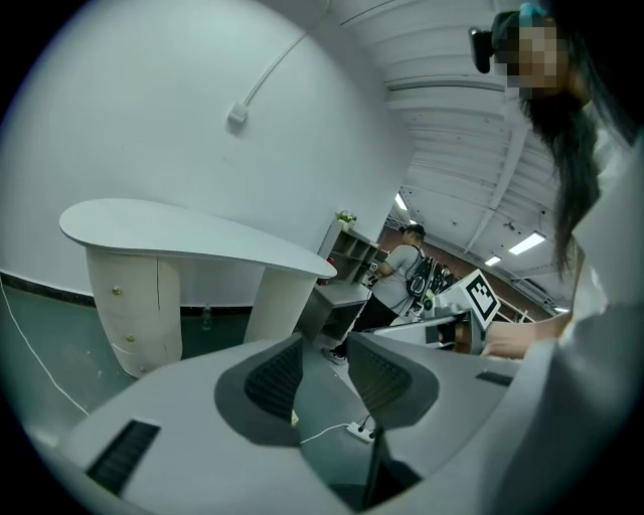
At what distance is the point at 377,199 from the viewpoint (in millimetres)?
1563

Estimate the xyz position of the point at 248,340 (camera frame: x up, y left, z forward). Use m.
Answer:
(-0.525, 0.470, 0.836)

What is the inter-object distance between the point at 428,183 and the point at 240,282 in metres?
3.066

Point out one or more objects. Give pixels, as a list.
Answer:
- table [180, 235]

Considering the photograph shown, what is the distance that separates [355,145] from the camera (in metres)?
1.081

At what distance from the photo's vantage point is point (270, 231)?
100.5 cm

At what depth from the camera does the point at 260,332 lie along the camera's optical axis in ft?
2.566

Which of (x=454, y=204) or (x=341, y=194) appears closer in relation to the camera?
(x=341, y=194)

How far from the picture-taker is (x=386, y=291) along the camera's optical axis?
121.9 centimetres

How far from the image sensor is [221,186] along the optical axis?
703mm

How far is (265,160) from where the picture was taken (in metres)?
0.777

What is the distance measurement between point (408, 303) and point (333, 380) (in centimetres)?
88.6

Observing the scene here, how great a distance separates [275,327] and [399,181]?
204.4cm

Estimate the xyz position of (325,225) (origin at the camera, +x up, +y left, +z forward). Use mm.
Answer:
(275, -27, 1278)

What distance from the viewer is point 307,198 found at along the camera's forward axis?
1062 mm

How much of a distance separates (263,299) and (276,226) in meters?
0.507

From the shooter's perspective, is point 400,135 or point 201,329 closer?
point 201,329

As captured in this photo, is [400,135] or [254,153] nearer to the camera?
[254,153]
